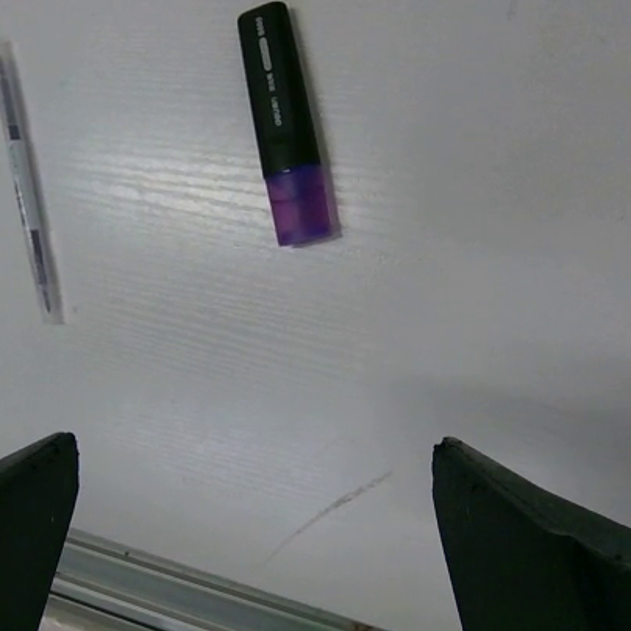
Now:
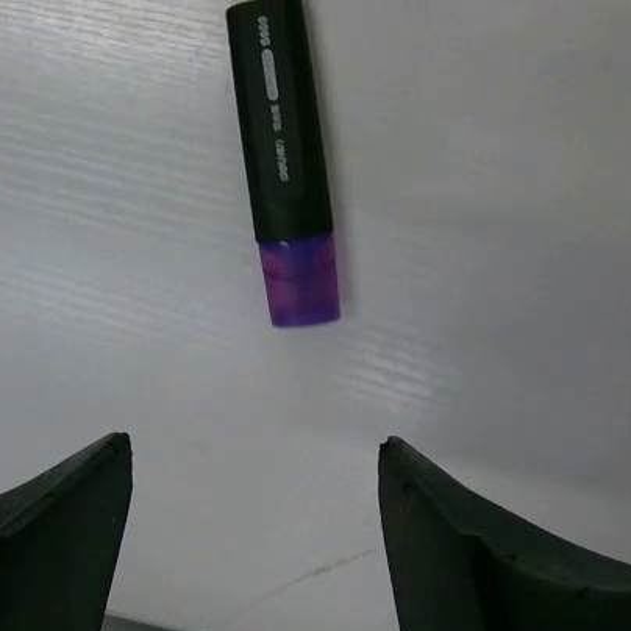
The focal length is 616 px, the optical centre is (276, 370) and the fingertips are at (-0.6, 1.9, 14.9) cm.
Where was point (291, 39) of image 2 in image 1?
[279, 29]
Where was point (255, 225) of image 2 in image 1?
[262, 165]
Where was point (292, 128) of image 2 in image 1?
[283, 87]
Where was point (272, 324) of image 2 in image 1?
[278, 243]
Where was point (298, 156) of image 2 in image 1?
[287, 104]
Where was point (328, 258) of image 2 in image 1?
[318, 182]
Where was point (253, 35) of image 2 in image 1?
[253, 30]
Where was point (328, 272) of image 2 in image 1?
[319, 193]
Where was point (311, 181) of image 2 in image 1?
[298, 121]
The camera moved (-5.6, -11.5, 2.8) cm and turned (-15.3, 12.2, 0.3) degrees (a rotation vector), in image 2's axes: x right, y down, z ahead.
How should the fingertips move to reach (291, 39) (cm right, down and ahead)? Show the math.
In image 1: (279, 29)
Lens distortion: small
Corrected for the turn = (279, 29) rotated by (15.3, -12.2, -0.3) degrees = (128, -244)
Shift in y = -244 - 39 = -283 px
Pixels from centre = -244 - 370 = -614 px
Depth = (focal length * move down - pixels from centre * move ahead) / shift = (616 * (-11.5) - (-614) * 2.8) / (-283) = (-7084 - (-1719.2)) / (-283) = -5364.8 / (-283) = 19.0 cm
Right of the camera: about 0.5 cm
Down from the camera: about -10.4 cm
From the fingertips = (right, down, depth) - fingertips = (0.5, -10.4, 19.0) - (-0.6, 1.9, 14.9) = (1.1, -12.3, 4.1) cm
Between the fingers? no
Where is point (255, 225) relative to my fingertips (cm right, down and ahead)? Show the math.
In image 1: (262, 165)
Lens distortion: small
Corrected for the turn = (262, 165) rotated by (15.3, -12.2, -0.3) degrees = (114, -51)
Shift in y = -51 - 225 = -276 px
Pixels from centre = -51 - 370 = -421 px
Depth = (focal length * move down - pixels from centre * move ahead) / shift = (616 * (-11.5) - (-421) * 2.8) / (-276) = (-7084 - (-1178.8)) / (-276) = -5905.2 / (-276) = 21.4 cm
Right of the camera = (x - centre x) * depth / focal length = (255 - 276) * 21.4 / 616 = -0.7 cm
Down from the camera = (y - centre y) * depth / focal length = (225 - 370) * 21.4 / 616 = -5.0 cm
From the fingertips = (right, down, depth) - fingertips = (-0.7, -5.0, 21.4) - (-0.6, 1.9, 14.9) = (-0.1, -6.9, 6.5) cm
Between the fingers? no
